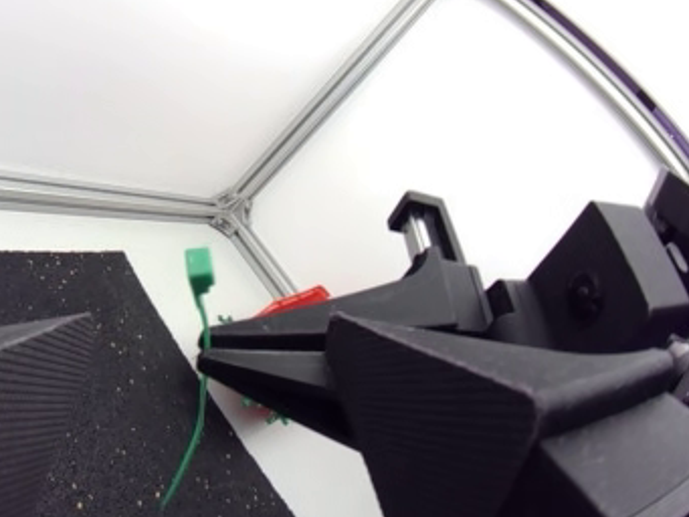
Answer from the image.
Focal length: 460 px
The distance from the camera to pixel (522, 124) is 79.1 cm.
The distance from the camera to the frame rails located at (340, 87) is 87.3 cm.
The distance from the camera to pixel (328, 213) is 92.9 cm.
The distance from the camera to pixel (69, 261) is 50.8 cm.
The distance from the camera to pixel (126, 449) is 40.4 cm.
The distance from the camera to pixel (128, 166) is 66.4 cm.
